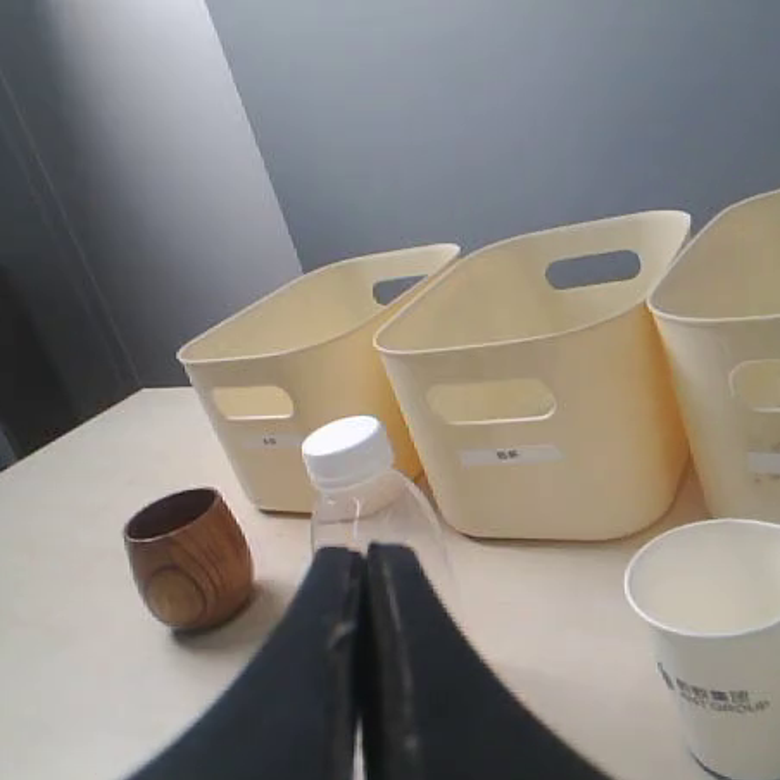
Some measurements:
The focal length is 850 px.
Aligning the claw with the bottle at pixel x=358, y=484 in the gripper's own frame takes 0.002 m to the left and 0.106 m down.
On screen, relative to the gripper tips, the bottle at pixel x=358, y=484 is higher.
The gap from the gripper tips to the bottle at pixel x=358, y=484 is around 0.262 m.
